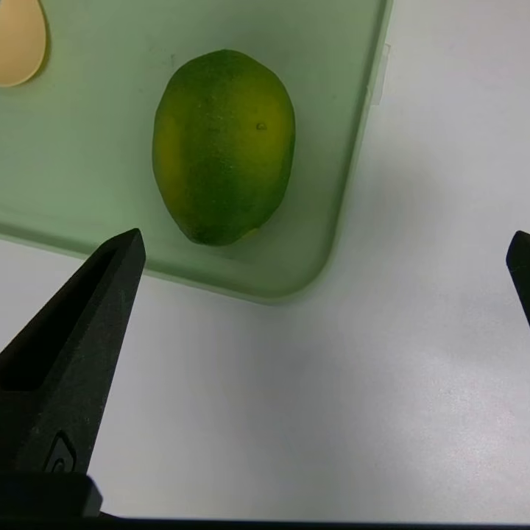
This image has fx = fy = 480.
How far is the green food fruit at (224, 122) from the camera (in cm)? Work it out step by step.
True size ≈ 8.0 cm
Edges: (214, 244), (231, 51)
Size in pixels = √((231 - 214)² + (244 - 51)²) = 194 px
Distance from the camera = focal length × true size / size in pixels = 480 × 8.0 / 194 = 19.8 cm
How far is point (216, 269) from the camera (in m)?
0.255
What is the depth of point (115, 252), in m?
0.106
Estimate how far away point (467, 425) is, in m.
0.238
